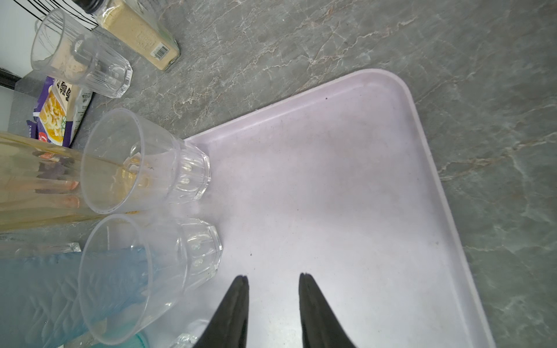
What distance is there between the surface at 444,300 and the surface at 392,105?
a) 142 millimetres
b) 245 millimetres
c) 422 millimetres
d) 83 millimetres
a)

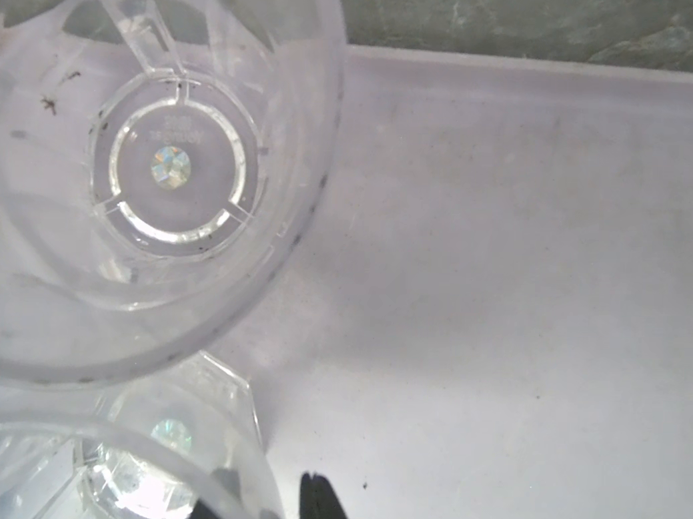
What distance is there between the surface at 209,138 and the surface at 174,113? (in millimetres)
14 millimetres

